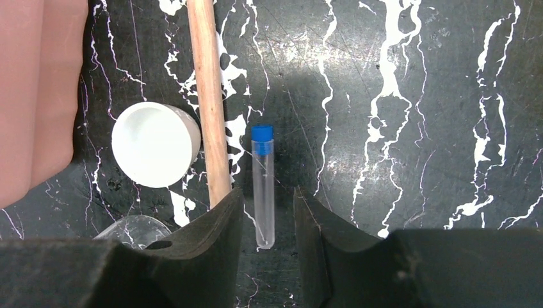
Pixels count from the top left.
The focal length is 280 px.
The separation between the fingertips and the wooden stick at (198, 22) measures 3.8 inches.
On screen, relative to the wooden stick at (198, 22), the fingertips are lower.
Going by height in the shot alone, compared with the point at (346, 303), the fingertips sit higher.
